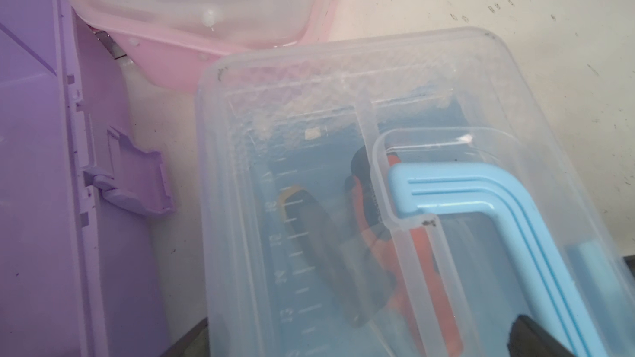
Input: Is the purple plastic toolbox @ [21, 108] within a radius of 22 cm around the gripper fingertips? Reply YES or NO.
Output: NO
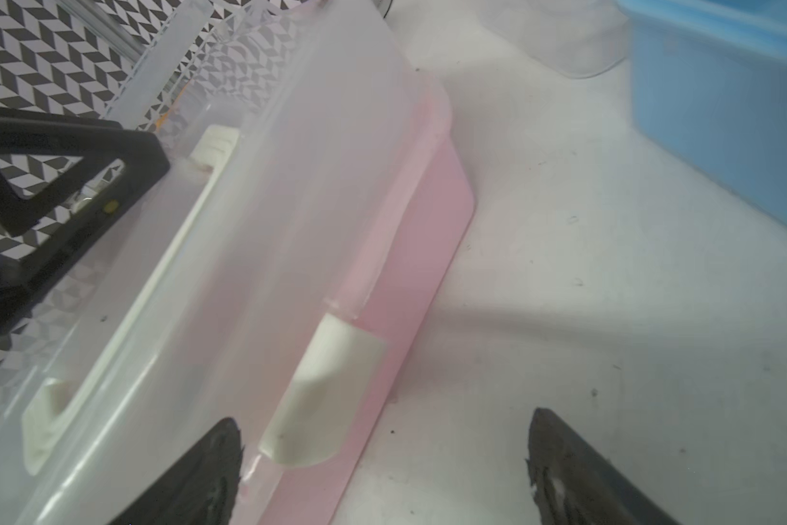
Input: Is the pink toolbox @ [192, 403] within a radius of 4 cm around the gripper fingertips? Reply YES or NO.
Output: NO
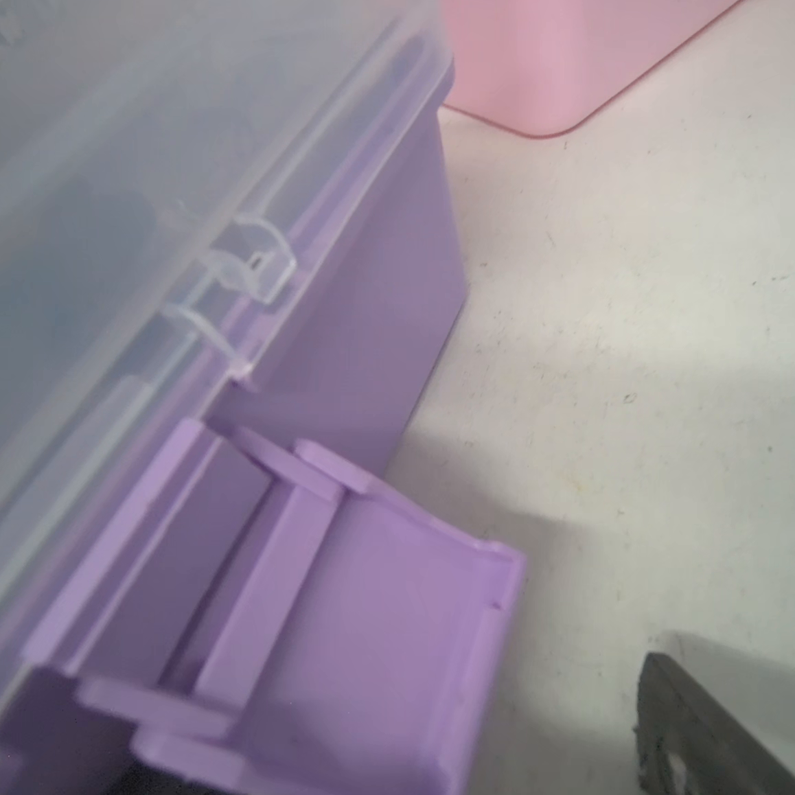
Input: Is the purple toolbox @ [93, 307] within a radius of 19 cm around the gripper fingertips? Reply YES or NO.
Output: YES
